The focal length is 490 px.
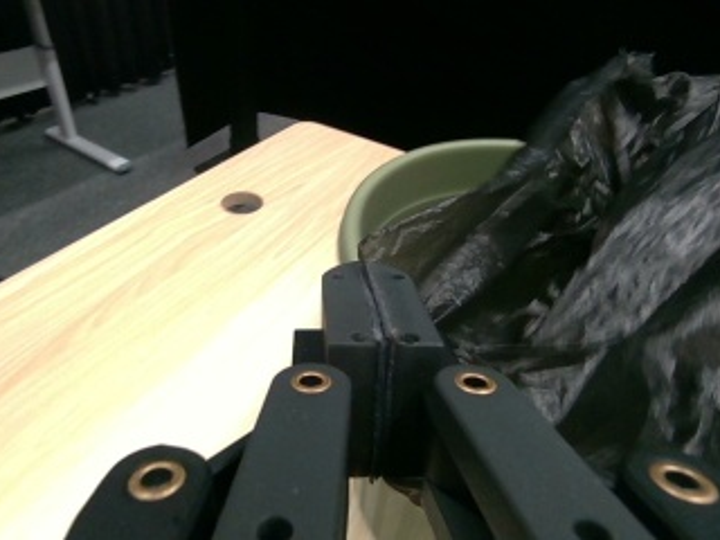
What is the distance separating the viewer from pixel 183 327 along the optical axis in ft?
1.367

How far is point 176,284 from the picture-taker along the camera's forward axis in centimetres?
45.6

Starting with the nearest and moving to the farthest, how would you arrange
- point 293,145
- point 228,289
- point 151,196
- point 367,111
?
1. point 228,289
2. point 293,145
3. point 367,111
4. point 151,196

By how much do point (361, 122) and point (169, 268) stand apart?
1171mm

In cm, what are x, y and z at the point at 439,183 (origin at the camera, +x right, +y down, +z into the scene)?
(4.7, -5.1, 29.3)

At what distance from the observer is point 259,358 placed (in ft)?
1.318

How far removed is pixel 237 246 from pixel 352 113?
1138 millimetres

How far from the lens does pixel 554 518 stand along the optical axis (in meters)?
0.050

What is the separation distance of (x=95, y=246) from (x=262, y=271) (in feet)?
0.583

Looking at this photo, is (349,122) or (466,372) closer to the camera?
(466,372)

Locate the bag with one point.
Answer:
[631, 259]

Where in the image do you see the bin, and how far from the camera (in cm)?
[406, 187], 27.6 cm

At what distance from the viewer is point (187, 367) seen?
386 mm

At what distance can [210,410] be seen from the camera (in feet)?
1.174

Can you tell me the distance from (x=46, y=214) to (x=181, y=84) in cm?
64.6

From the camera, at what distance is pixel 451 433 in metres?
0.068

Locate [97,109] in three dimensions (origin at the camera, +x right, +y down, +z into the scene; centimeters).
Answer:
(-126.5, -77.8, 225.2)

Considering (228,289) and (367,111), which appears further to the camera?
(367,111)

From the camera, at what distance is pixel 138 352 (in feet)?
1.283
